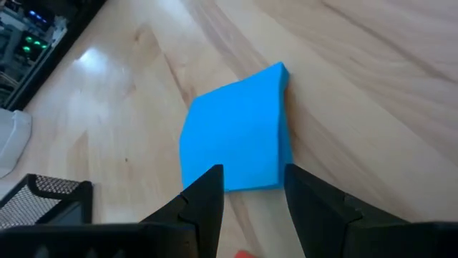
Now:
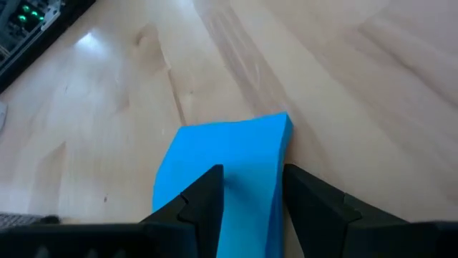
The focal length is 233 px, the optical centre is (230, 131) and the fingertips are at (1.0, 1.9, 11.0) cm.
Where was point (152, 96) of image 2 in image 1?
[153, 76]
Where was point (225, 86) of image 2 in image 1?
[209, 56]
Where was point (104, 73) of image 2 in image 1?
[111, 70]
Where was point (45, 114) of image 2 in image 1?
[65, 115]
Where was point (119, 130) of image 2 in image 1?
[130, 108]
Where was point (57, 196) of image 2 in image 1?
[87, 169]
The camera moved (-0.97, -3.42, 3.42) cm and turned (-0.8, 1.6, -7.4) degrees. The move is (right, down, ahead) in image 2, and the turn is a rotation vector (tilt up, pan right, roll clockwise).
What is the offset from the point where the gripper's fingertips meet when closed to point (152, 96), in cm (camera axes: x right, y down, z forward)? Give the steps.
Match in image 1: (153, 76)
Lens distortion: small
Corrected for the turn = (153, 76) rotated by (0.8, -1.6, 7.4) degrees = (154, 62)
Parallax in y = 62 - 96 = -34 px
Pixels from centre = 62 - 131 = -69 px
Depth = (focal length * move down - pixels from centre * move ahead) / parallax = (233 * (-3.42) - (-69) * 3.42) / (-34) = (-796.86 - (-235.98)) / (-34) = -560.88 / (-34) = 16.5 cm
Right of the camera = (x - centre x) * depth / focal length = (152 - 230) * 16.5 / 233 = -5.5 cm
Down from the camera = (y - centre y) * depth / focal length = (96 - 131) * 16.5 / 233 = -2.5 cm
Offset = (right, down, depth) - fingertips = (-5.5, -2.5, 16.5) - (1.0, 1.9, 11.0) = (-6.5, -4.4, 5.5) cm
Is that point where the fingertips would close? no
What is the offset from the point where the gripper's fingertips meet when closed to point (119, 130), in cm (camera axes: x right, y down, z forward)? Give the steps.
Match in image 1: (130, 108)
Lens distortion: small
Corrected for the turn = (130, 108) rotated by (0.8, -1.6, 7.4) degrees = (126, 91)
Parallax in y = 91 - 130 = -39 px
Pixels from centre = 91 - 131 = -40 px
Depth = (focal length * move down - pixels from centre * move ahead) / parallax = (233 * (-3.42) - (-40) * 3.42) / (-39) = (-796.86 - (-136.8)) / (-39) = -660.06 / (-39) = 16.9 cm
Right of the camera = (x - centre x) * depth / focal length = (119 - 230) * 16.9 / 233 = -8.1 cm
Down from the camera = (y - centre y) * depth / focal length = (130 - 131) * 16.9 / 233 = -0.1 cm
Offset = (right, down, depth) - fingertips = (-8.1, -0.1, 16.9) - (1.0, 1.9, 11.0) = (-9.1, -2.0, 5.9) cm
Is that point where the fingertips would close? no
